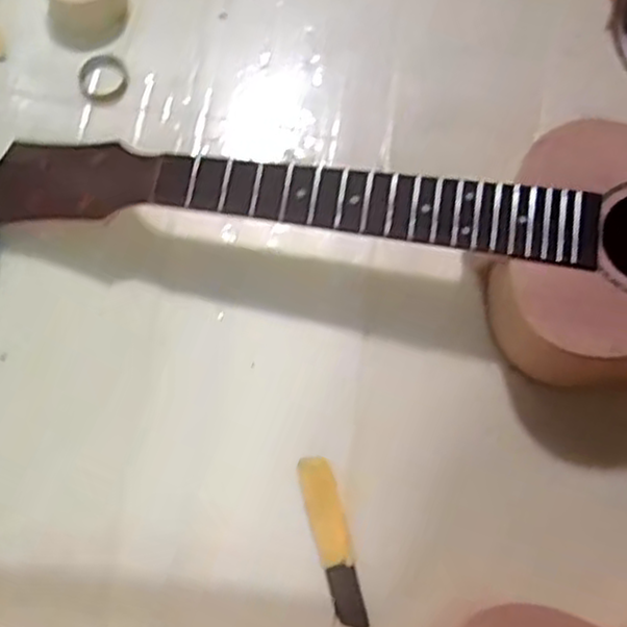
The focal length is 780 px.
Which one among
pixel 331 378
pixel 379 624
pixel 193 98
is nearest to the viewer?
pixel 379 624

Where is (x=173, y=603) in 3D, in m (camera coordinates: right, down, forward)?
(-0.082, 0.169, 0.436)

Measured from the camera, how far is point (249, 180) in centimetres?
47.3

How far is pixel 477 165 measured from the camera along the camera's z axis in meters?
0.55

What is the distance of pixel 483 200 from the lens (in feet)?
1.51

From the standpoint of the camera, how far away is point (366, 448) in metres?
0.47

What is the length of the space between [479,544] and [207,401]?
7.27 inches

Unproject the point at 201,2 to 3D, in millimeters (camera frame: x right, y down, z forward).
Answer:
(-83, -225, 578)

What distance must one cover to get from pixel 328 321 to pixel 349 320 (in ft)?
0.04

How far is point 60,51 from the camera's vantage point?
555 mm

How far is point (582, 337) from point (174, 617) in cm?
27.9

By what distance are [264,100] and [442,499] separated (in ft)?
0.97

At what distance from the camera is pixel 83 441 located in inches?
18.51

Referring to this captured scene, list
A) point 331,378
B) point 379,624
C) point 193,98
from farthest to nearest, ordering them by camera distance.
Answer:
point 193,98
point 331,378
point 379,624

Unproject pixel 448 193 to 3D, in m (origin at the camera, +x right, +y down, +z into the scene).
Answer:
(0.077, -0.069, 0.462)

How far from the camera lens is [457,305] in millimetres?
505

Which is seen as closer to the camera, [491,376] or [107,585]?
[107,585]

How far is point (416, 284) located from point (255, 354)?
11.4cm

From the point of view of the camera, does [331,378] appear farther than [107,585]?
Yes

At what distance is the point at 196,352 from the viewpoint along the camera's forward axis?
0.49 m

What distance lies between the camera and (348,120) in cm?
55.3

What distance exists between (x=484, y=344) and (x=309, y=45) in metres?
0.25
